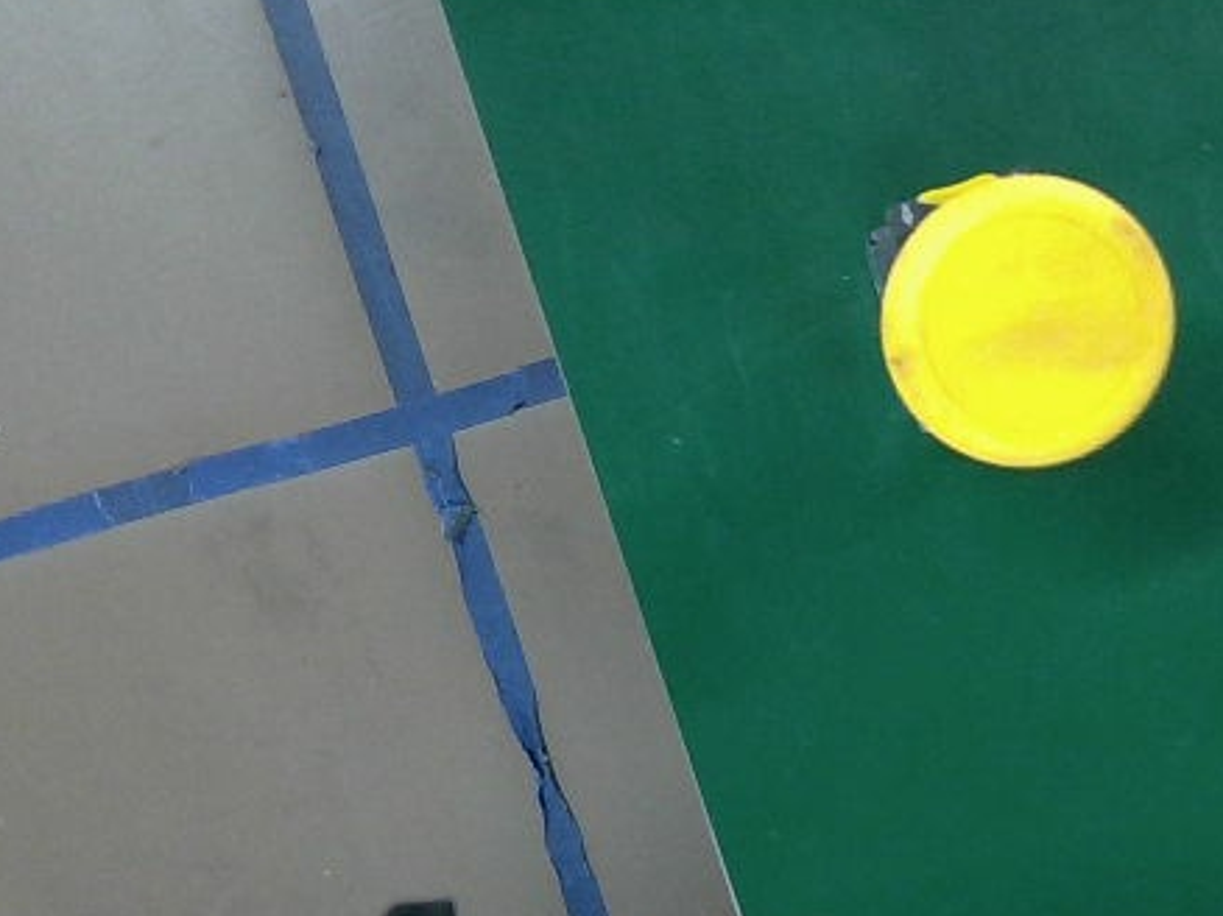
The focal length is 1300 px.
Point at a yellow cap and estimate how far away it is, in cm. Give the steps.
Location: (1028, 300)
Edges: (1028, 174), (1028, 467)
Apparent span = 467 - 174 = 293 px
Real span ~ 4.0 cm
Distance from the camera = focal length * real span / apparent span = 1300 * 4.0 / 293 = 17.7 cm
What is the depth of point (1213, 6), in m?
0.234
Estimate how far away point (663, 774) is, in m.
0.334
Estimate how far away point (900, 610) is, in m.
0.252
